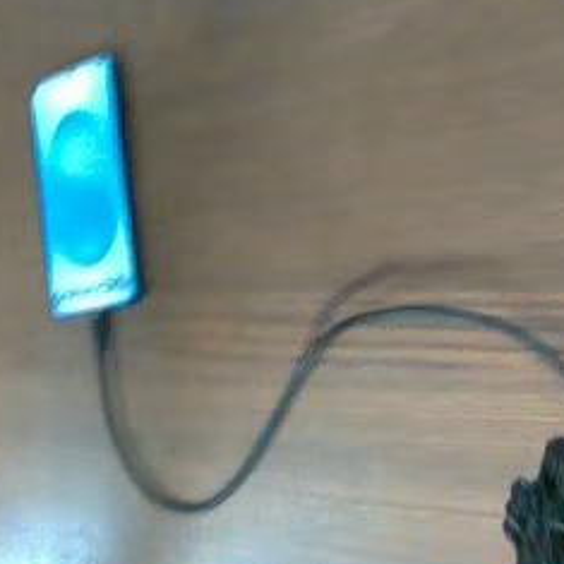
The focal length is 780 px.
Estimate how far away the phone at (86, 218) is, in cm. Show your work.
Actual span ≈ 16.1 cm
Edges: (70, 67), (97, 310)
Span in the image = √((97 − 70)² + (310 − 67)²) = 244 px
Depth = focal length × actual span ÷ span in the image = 780 × 16.1 ÷ 244 = 51.5 cm
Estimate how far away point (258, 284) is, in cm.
43.7
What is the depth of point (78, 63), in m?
0.530
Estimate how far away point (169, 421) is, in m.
0.461
